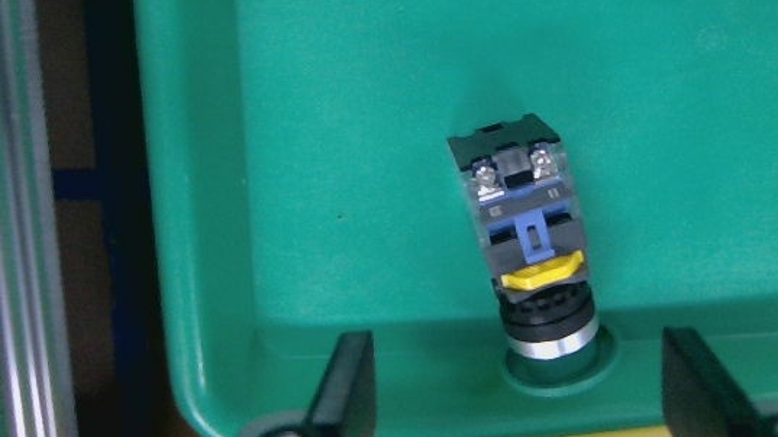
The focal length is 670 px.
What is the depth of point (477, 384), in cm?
22.4
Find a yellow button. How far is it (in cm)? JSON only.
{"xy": [555, 269], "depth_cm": 19.3}
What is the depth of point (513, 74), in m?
0.214
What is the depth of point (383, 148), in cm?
21.3
